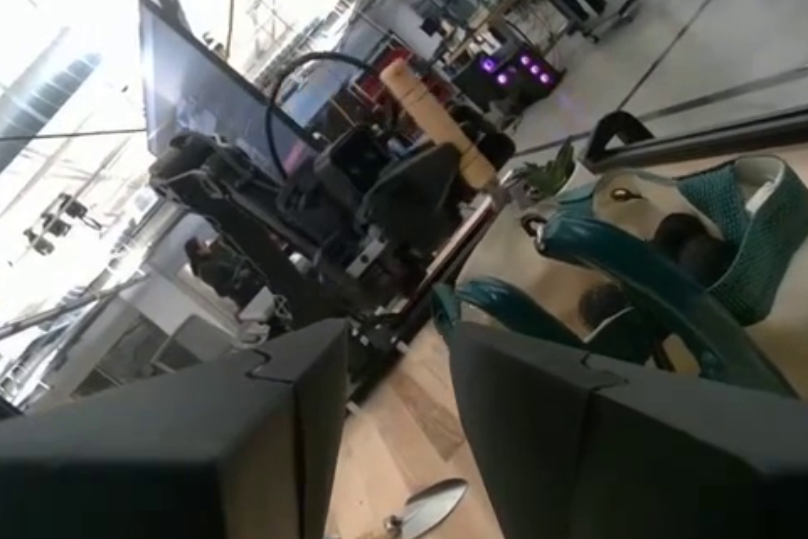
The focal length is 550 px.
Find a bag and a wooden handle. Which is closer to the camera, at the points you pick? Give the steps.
Bag: pixel (776, 330), depth ≈ 16.3 cm
Wooden handle: pixel (421, 105), depth ≈ 32.9 cm
Comparison: 16.3 < 32.9
Closer to the camera: bag
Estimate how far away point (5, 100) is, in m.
3.463
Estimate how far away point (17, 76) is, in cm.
344.5
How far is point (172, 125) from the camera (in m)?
1.349
